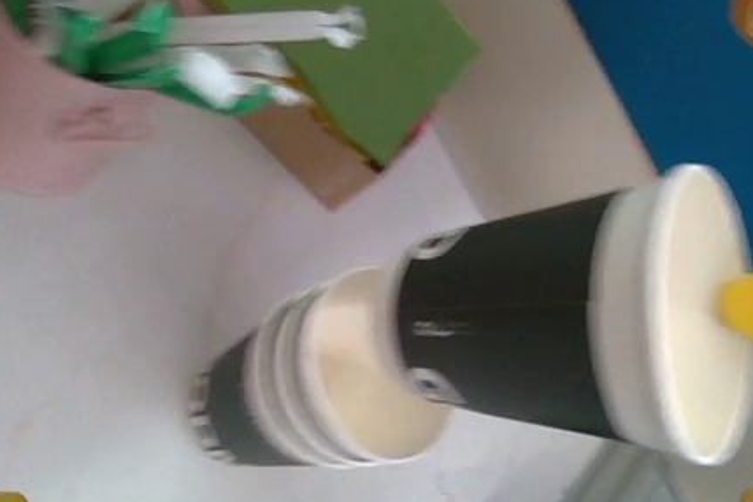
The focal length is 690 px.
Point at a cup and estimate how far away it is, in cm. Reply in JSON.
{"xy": [567, 315], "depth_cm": 19.0}
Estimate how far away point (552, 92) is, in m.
0.620
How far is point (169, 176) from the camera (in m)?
0.432
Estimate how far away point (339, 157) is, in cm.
46.4
